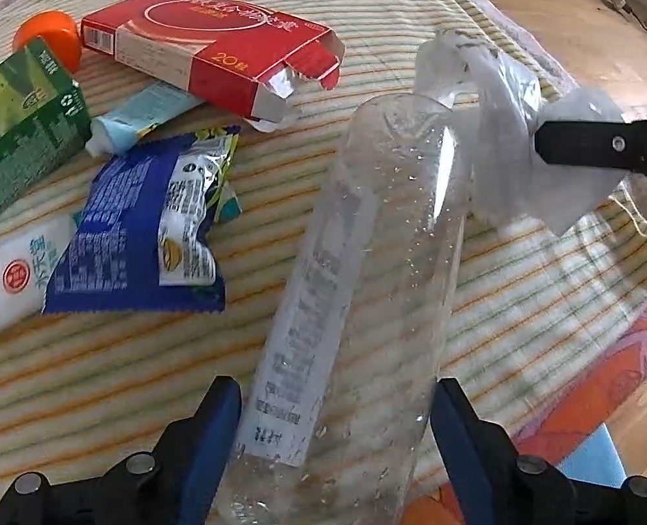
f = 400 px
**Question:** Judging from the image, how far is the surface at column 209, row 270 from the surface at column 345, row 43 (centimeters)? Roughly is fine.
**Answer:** 19

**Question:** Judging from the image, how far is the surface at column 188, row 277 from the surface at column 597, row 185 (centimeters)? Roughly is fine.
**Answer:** 16

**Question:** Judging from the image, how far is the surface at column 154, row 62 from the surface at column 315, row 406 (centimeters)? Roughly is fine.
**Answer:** 18

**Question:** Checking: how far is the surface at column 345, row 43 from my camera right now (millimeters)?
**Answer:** 235

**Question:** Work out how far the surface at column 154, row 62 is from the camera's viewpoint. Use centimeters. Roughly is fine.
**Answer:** 18

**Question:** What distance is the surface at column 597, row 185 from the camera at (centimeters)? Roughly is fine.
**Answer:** 14

